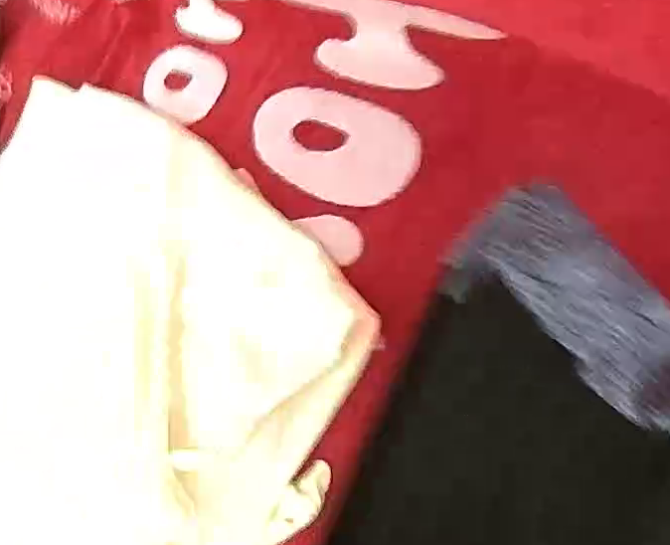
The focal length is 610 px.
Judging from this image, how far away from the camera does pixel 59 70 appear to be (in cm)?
73.5

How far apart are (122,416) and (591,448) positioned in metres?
0.340

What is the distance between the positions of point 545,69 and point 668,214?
105mm

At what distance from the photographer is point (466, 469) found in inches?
9.70

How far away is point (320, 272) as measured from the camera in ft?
1.162

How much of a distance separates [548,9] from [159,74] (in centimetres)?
43.0

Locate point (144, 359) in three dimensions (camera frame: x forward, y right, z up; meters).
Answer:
(0.432, -0.141, -0.057)

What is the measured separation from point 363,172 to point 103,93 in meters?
0.362

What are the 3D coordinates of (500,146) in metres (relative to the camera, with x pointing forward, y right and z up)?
(0.319, 0.086, 0.070)

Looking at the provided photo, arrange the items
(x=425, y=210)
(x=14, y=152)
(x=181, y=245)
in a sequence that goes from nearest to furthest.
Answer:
(x=425, y=210) < (x=181, y=245) < (x=14, y=152)

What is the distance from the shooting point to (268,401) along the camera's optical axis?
1.175 feet

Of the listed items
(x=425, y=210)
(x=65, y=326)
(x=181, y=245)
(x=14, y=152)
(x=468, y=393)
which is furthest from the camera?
(x=14, y=152)

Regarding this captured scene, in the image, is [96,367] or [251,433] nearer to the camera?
[251,433]

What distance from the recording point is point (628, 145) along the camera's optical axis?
0.894 ft

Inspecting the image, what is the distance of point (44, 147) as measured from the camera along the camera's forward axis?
2.139 ft

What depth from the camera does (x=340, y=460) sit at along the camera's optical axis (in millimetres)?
327

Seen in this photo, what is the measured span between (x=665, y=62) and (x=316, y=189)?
0.770 ft

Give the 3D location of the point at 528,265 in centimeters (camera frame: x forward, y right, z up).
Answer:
(27.4, 8.9, 0.5)

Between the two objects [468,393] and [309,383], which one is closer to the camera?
[468,393]

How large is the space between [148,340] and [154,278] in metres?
0.046

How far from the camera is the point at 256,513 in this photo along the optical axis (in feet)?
1.141

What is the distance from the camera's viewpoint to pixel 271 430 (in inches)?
13.90

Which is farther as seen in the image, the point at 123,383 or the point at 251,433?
the point at 123,383
